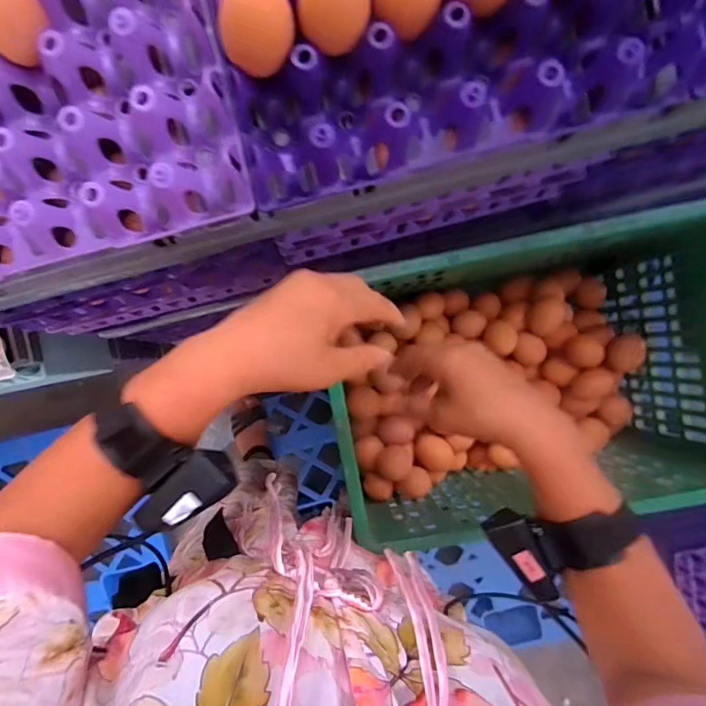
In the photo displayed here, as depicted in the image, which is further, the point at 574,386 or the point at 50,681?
the point at 574,386

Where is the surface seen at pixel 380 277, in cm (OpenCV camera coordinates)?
(2.6, -7.6, 53.0)

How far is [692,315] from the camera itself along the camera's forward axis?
621 mm

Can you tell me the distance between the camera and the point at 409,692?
234 mm

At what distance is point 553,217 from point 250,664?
0.636 metres

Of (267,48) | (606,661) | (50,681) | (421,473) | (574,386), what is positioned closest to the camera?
(50,681)

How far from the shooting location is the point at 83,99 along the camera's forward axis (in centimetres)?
33.9

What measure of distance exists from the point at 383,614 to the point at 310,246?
339 mm

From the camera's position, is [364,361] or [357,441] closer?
[364,361]

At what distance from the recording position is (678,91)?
36.8 cm

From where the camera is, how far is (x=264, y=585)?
10.49 inches

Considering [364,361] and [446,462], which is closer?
[364,361]

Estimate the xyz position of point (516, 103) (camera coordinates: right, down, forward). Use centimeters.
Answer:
(10.6, -16.3, 35.4)

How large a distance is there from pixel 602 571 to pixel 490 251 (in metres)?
0.328

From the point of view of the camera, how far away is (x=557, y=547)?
14.31 inches

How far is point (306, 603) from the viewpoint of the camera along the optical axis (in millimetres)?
252

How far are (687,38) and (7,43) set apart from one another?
438mm

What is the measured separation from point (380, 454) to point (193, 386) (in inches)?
15.24

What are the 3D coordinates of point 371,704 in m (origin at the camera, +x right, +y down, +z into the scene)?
(0.008, 0.168, 0.215)

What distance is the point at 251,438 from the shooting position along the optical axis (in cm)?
122.3

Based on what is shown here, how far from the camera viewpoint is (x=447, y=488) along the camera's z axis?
67.0 cm

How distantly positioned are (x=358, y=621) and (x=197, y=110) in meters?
0.354

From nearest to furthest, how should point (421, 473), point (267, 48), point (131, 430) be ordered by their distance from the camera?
point (131, 430) → point (267, 48) → point (421, 473)
